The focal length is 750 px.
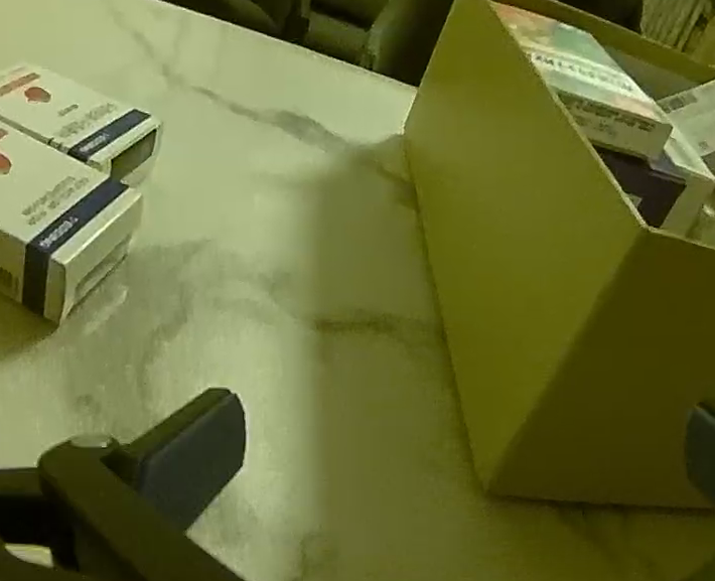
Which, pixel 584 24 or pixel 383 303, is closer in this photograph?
pixel 383 303

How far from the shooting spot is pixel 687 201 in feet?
1.174

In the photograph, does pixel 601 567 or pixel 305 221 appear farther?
pixel 305 221

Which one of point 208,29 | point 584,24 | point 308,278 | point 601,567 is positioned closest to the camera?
point 601,567

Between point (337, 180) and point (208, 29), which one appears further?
point (208, 29)

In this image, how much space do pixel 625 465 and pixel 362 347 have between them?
111 mm

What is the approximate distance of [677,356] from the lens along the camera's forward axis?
0.211 m

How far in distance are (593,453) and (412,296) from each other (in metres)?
0.123

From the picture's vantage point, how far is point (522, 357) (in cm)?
23.6

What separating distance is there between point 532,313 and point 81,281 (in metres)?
0.153

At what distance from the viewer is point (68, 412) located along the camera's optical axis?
0.734ft

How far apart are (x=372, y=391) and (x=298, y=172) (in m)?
0.154

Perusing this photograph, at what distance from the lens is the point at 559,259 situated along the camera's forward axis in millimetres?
223

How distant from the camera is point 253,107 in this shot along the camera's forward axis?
432mm

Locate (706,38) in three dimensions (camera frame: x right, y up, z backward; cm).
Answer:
(220.3, 159.9, -422.2)

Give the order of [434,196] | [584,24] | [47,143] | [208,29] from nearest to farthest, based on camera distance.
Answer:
[47,143]
[434,196]
[584,24]
[208,29]

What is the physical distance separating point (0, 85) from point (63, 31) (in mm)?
149

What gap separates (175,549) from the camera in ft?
0.251

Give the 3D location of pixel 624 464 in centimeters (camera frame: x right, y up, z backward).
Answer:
(9.0, -6.2, -24.3)

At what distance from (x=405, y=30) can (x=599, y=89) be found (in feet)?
2.089

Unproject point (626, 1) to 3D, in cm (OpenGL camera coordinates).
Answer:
(36.5, 39.7, -93.0)

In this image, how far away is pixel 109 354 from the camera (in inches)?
9.83

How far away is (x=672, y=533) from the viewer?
0.260 meters
